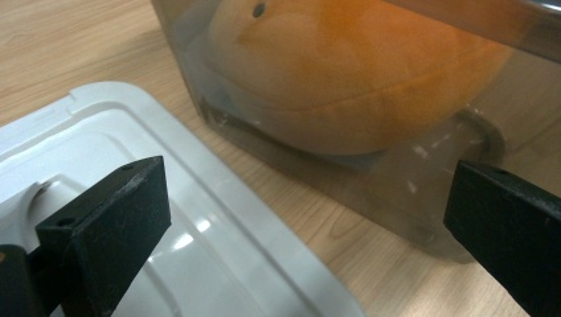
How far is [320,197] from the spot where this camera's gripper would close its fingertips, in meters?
0.06

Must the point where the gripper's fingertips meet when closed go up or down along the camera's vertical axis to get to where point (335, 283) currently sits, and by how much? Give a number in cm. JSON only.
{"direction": "down", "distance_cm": 5.2}

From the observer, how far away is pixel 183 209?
160 mm

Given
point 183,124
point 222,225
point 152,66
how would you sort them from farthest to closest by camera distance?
point 152,66
point 183,124
point 222,225

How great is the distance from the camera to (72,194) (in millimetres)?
160

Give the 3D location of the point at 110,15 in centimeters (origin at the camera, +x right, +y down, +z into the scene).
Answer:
(-15.5, -13.1, 25.9)

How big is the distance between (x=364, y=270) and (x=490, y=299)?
63mm

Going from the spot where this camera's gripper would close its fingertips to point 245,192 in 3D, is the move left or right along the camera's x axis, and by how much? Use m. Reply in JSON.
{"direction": "left", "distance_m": 0.029}

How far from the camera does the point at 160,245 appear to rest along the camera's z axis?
14.8cm

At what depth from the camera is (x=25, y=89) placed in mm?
203

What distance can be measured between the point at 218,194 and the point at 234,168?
22 mm

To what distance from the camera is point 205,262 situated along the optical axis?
145 millimetres

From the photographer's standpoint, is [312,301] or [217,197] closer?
[312,301]

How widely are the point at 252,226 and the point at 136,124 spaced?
0.345 ft

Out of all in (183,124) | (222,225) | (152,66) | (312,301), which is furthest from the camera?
(152,66)

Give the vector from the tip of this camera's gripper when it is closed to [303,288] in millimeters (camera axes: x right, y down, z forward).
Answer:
(1, 55, 24)

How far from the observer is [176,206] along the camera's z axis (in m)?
0.16

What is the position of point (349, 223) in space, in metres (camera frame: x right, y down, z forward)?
(0.039, 0.036, 0.160)

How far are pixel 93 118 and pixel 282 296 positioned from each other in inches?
6.53

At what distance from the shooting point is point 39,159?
0.17m

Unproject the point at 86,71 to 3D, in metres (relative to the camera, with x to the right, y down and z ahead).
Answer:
(-0.147, -0.066, 0.216)

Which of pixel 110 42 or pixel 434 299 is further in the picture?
pixel 110 42

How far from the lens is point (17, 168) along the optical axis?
0.17 meters

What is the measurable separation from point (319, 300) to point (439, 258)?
0.07m

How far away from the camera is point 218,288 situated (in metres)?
0.14

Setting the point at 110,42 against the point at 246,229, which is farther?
the point at 110,42

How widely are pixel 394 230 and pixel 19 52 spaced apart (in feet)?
0.99
